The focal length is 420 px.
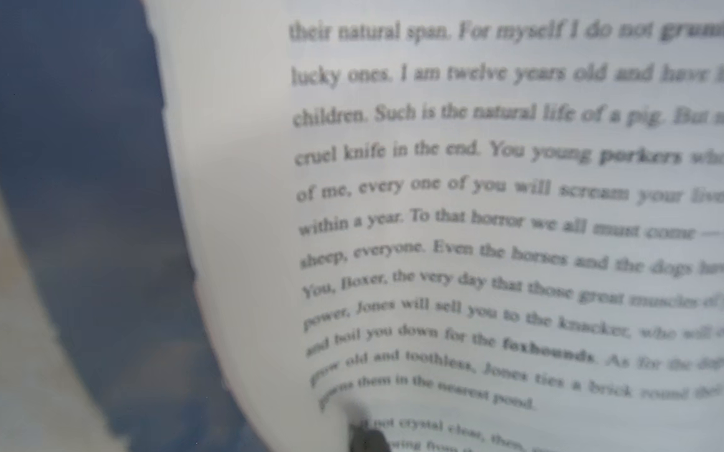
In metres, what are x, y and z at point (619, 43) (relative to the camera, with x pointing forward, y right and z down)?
(0.075, 0.044, -0.030)

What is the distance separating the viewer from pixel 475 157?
3.18 inches

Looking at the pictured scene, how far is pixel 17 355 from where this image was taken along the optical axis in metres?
0.093

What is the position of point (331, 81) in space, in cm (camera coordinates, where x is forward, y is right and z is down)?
(7.3, -0.6, -2.4)

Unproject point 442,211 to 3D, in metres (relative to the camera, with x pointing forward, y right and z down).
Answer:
(0.086, 0.016, -0.003)

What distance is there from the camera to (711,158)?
0.270ft

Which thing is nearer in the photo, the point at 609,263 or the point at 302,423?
the point at 609,263

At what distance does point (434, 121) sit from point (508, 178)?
0.70 inches

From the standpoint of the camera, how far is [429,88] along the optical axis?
76 mm

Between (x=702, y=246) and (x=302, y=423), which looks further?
(x=302, y=423)

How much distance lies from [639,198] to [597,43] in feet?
0.093

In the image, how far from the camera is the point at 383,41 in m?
0.072

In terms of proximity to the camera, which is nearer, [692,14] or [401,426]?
[692,14]

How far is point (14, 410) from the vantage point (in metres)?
0.096

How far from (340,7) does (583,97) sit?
0.150 feet

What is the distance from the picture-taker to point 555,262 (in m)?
0.088

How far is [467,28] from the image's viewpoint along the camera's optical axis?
0.072m

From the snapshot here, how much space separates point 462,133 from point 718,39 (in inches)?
1.79

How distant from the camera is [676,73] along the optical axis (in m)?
0.077
